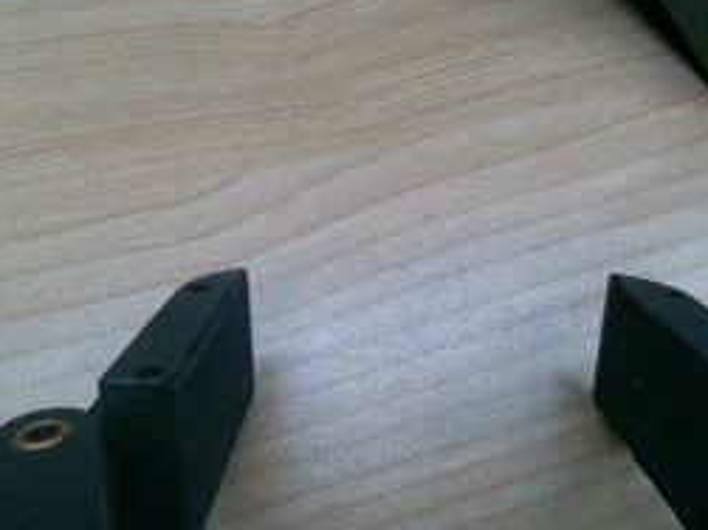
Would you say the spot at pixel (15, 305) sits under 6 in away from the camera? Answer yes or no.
Yes
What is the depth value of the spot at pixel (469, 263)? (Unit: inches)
Roughly 4.8 in
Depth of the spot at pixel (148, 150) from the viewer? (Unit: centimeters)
Roughly 13.7 cm
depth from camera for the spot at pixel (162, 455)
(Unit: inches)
Roughly 2.6 in
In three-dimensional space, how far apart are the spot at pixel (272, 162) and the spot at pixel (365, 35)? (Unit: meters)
Roughly 0.046 m
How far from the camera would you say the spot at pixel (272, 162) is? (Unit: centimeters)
Roughly 13.5 cm
